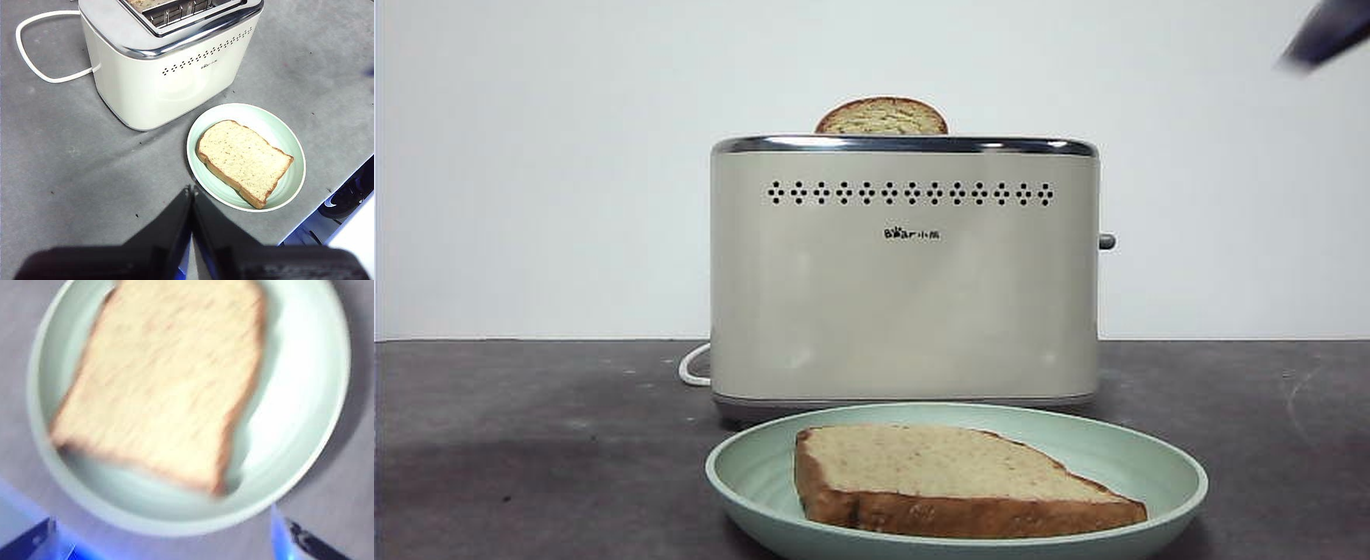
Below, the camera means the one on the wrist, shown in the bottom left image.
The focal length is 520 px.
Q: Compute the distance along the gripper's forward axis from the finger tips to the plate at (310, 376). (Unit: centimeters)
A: That'd be 17.7 cm.
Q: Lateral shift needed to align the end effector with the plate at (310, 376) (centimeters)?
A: Looks like 8.2 cm right.
